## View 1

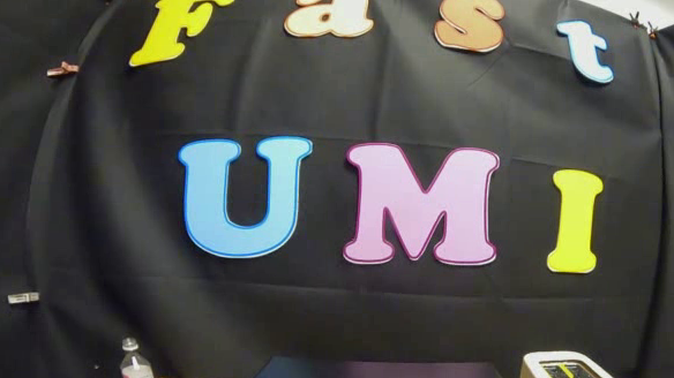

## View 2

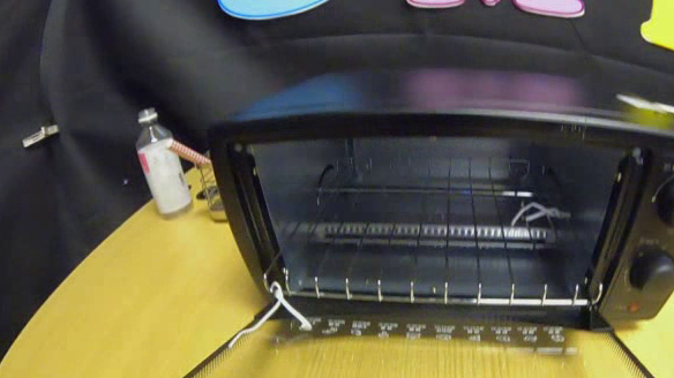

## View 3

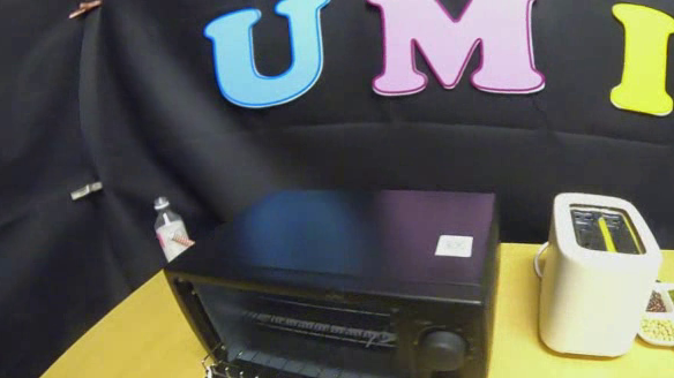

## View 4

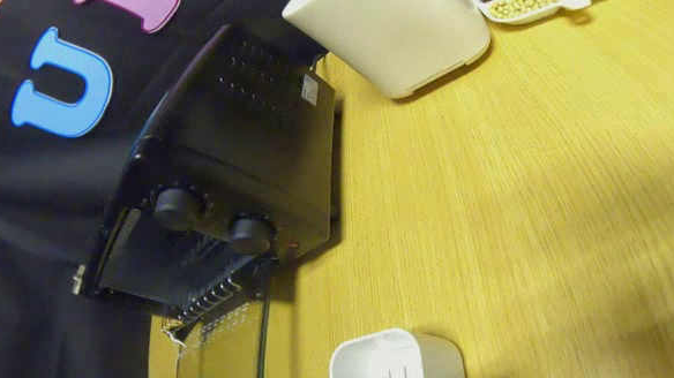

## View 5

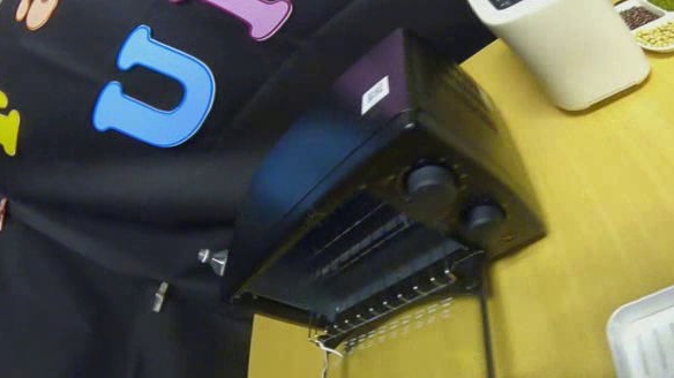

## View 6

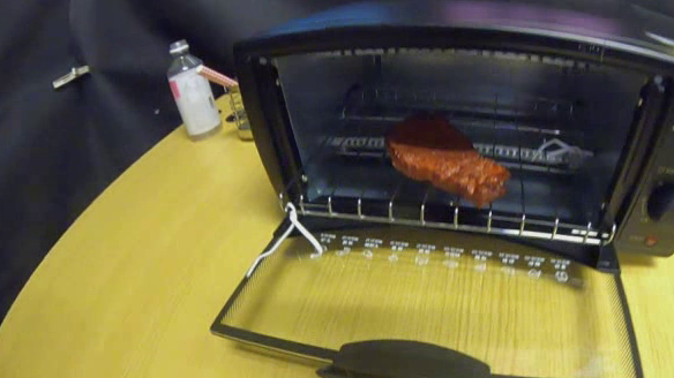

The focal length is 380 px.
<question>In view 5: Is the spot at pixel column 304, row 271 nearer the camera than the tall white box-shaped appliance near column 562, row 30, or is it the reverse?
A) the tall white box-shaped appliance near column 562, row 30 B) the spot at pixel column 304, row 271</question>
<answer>A) the tall white box-shaped appliance near column 562, row 30</answer>
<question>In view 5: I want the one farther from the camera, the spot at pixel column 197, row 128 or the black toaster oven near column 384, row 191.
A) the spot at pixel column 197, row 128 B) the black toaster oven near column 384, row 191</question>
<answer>A) the spot at pixel column 197, row 128</answer>
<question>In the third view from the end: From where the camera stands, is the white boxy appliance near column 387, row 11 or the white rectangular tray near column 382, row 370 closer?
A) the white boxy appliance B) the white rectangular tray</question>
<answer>B) the white rectangular tray</answer>
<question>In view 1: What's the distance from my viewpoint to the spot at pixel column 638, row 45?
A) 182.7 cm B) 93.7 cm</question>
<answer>B) 93.7 cm</answer>
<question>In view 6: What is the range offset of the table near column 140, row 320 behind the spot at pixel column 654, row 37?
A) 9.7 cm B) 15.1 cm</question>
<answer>A) 9.7 cm</answer>
